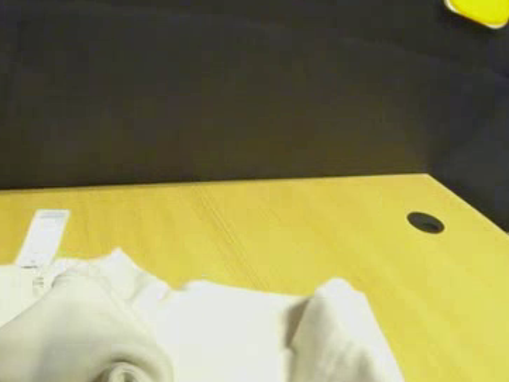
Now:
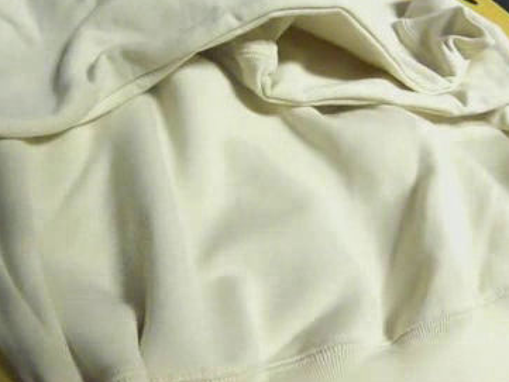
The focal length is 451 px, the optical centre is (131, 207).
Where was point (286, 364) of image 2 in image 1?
out of view
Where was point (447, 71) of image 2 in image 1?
out of view
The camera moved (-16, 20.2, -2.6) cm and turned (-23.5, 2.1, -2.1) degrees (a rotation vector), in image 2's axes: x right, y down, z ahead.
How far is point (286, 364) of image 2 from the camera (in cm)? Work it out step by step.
Same point in image 1: out of view, so can't triangulate
Depth by eye ~ 15.1 cm
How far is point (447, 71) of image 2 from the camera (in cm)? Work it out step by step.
Same point in image 1: out of view, so can't triangulate
Depth by eye ~ 25.3 cm
